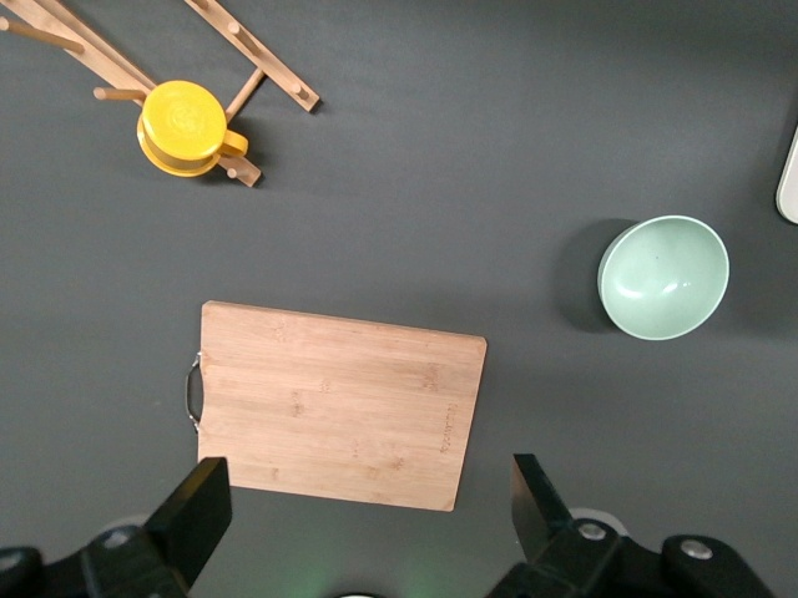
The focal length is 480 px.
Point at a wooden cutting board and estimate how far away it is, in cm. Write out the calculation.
Position in the image: (333, 408)
Endpoints: (204, 391), (470, 424)
Apparent size = sqrt((470 - 204)^2 + (424 - 391)^2) = 268 px
Physical size ≈ 32.6 cm
Depth = focal length * physical size / apparent size = 480 * 32.6 / 268 = 58.4 cm
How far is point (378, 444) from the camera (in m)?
0.60
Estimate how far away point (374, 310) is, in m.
0.57
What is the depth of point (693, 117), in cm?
51.3
